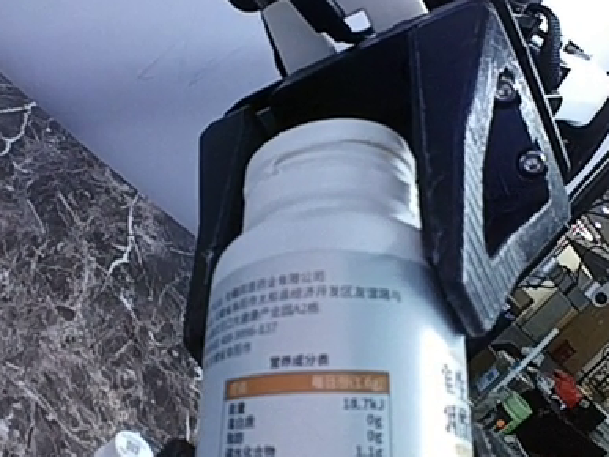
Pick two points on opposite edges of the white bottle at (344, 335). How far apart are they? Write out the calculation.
Actual size ~ 4.3 cm
Endpoints: (206, 335), (460, 335)
Apparent size = 460 - 206 = 254 px
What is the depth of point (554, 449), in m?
3.079
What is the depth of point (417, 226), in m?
0.102
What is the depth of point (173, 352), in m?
0.445
